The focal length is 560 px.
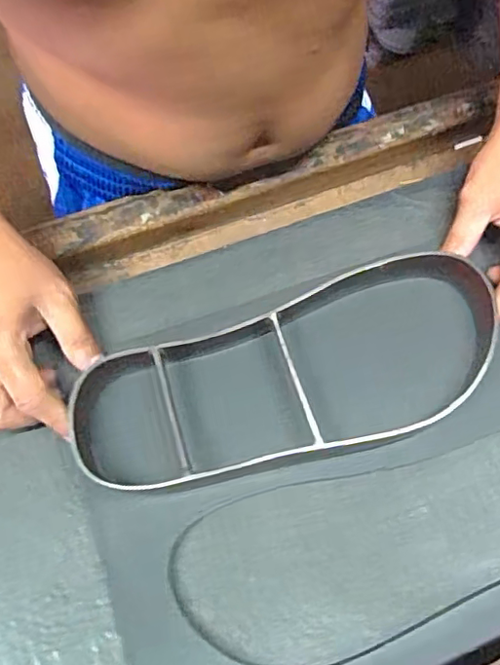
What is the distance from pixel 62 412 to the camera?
1.216 feet

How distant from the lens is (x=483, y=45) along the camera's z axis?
1566 mm

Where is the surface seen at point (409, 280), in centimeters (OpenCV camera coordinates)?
(11.9, -3.7, 40.0)

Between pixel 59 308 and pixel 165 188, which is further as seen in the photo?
pixel 165 188

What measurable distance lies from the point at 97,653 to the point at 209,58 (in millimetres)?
368

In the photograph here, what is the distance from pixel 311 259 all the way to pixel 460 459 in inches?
7.44

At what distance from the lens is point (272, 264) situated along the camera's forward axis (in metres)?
0.44

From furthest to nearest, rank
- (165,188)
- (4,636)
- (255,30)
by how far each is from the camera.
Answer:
(165,188)
(4,636)
(255,30)

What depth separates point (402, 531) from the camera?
36.8cm

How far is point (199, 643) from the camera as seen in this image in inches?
13.56

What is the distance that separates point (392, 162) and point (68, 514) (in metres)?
0.42

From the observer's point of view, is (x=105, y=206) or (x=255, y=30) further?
(x=105, y=206)

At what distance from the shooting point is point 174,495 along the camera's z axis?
37.8 centimetres

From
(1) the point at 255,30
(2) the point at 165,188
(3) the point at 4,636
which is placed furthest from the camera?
(2) the point at 165,188

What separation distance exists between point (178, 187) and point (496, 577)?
390 millimetres

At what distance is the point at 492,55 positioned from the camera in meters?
1.56

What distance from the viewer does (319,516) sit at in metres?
0.38

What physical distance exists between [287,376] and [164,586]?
157 mm

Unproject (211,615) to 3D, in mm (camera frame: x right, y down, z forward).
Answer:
(-22, 179, 352)

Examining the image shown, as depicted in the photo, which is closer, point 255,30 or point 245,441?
point 255,30

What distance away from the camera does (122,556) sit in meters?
0.37

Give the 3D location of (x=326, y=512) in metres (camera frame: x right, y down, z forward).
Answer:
(0.055, 0.124, 0.376)

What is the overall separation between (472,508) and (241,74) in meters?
0.33
